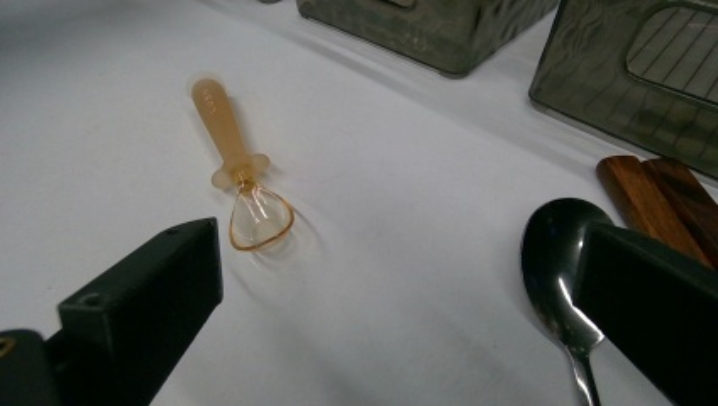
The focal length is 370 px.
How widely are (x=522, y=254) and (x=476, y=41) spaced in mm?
132

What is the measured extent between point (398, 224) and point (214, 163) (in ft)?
0.32

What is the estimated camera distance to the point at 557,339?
0.393 ft

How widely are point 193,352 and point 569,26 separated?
0.20m

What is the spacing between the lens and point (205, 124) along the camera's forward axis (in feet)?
0.61

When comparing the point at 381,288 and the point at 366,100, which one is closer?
the point at 381,288

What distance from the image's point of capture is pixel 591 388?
0.11 metres

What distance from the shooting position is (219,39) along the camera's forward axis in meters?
0.26

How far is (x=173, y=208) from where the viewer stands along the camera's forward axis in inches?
6.53

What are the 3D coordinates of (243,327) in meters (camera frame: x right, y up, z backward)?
(-0.041, -0.044, -0.129)

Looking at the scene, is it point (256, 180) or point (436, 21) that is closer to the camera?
point (256, 180)

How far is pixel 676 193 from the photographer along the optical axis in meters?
0.14

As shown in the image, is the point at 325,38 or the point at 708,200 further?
the point at 325,38

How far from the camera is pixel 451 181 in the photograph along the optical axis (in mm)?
165

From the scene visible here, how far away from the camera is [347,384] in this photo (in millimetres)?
116

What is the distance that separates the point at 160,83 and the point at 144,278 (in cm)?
21.4

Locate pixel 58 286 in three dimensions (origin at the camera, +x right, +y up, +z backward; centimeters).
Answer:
(-11.9, -3.3, -14.5)

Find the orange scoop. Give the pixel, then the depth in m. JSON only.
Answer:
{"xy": [237, 180], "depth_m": 0.164}
